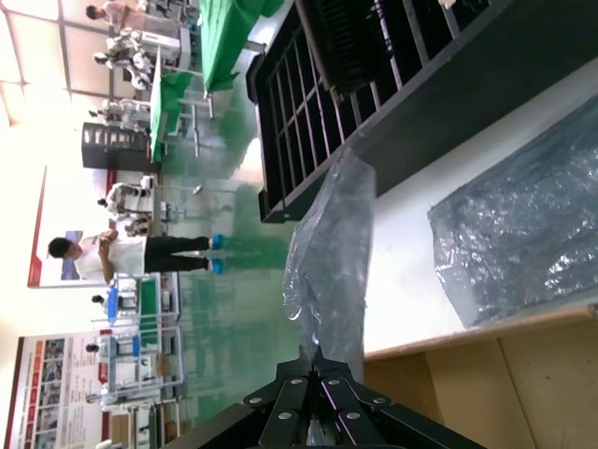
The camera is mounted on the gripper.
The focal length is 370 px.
Could you estimate how far the surface at x=91, y=50 is from the camera (m)? Return JSON.
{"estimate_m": 6.41}
Which is nearer in depth, the surface at x=551, y=311 or the surface at x=55, y=51? Return JSON.
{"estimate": "surface at x=551, y=311"}
depth from camera for the surface at x=149, y=403
(in m) Return JSON.
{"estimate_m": 5.70}
Please tell me the depth of the surface at x=135, y=108 as seen from the camera. (in m) Return JSON.
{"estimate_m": 6.27}
